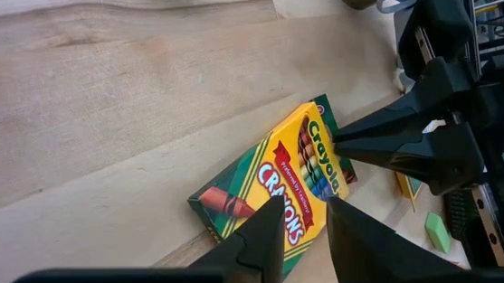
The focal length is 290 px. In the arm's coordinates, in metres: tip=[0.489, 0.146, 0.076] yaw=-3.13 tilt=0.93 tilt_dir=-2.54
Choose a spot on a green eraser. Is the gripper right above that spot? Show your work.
Green eraser: at (436, 231)
Spot straight below the gripper: (237, 204)
Gap right in the image ≈ 0.280 m
Gap up in the image ≈ -0.040 m
Image right, in the arm's axes = (cos(yaw), sin(yaw)) = (cos(-3.13), sin(-3.13)) = (-1.000, -0.012)
Image up, in the arm's axes = (-sin(yaw), cos(yaw)) = (0.012, -1.000)
Move = gap right * image right + gap up * image up = 0.280 * (-1.000, -0.012) + (-0.040) * (0.012, -1.000) = (-0.280, 0.037) m
New position = tip + move = (0.489, 0.146) + (-0.280, 0.037) = (0.209, 0.183) m
Length of the move = sqrt((-0.280)^2 + 0.037^2) = 0.282 m
Lined up (within 0.02 m)? 0.282 >= 0.02, so no
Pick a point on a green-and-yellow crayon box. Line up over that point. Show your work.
Green-and-yellow crayon box: at (290, 166)
Spot straight below the gripper: (237, 204)
Gap right in the image ≈ 0.034 m
Gap up in the image ≈ 0.020 m
Image right, in the arm's axes = (cos(yaw), sin(yaw)) = (cos(-3.13), sin(-3.13)) = (-1.000, -0.012)
Image up, in the arm's axes = (-sin(yaw), cos(yaw)) = (0.012, -1.000)
Move = gap right * image right + gap up * image up = 0.034 * (-1.000, -0.012) + 0.020 * (0.012, -1.000) = (-0.034, -0.020) m
New position = tip + move = (0.489, 0.146) + (-0.034, -0.020) = (0.455, 0.126) m
Length of the move = sqrt((-0.034)^2 + (-0.020)^2) = 0.039 m
Already lined up (within 0.02 m)? 0.039 >= 0.02, so no
